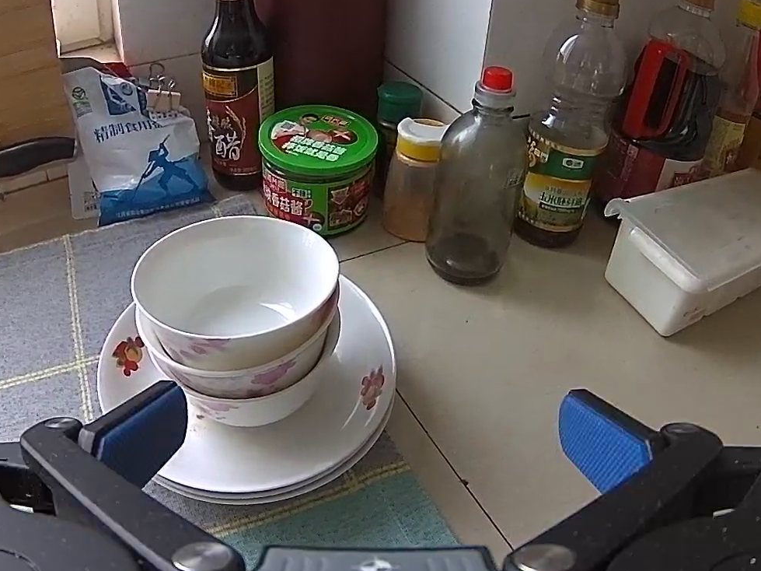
Relative to the plate near 224,461, is the camera's pointing error a rightward one?
Options: yes | no
yes
Suppose a toy car drives from the plate near 224,461 straight to the photo's right side. Does it have to cross the middle of the photo?
Options: no | yes
yes
To get the plain bowl near 228,292 more centred, should the arm rotate the camera a bit right?
Options: no | yes
no
Turned upside down by a half turn, would the image show the plain bowl near 228,292 in its right half?
Options: no | yes
yes
